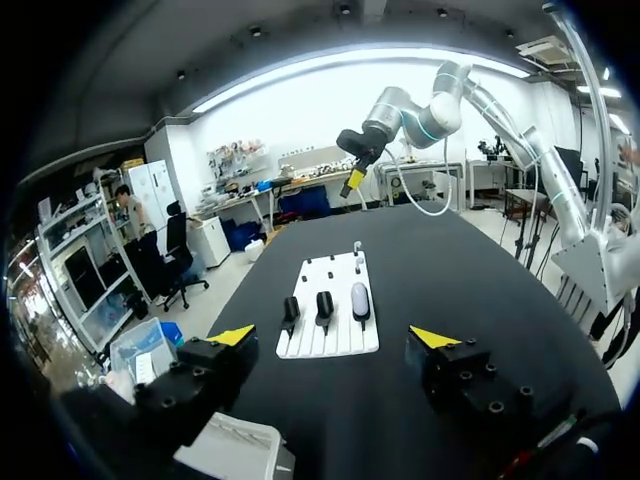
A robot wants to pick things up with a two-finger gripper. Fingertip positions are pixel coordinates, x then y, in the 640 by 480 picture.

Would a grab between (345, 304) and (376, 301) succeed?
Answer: Yes

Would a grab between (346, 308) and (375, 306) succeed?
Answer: Yes

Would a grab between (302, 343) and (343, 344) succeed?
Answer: No

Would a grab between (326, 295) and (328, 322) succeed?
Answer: No

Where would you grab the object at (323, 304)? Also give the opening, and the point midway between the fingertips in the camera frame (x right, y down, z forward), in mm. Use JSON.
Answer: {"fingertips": [[313, 318], [341, 315]], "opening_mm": 48, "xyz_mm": [-13, 109, 339]}

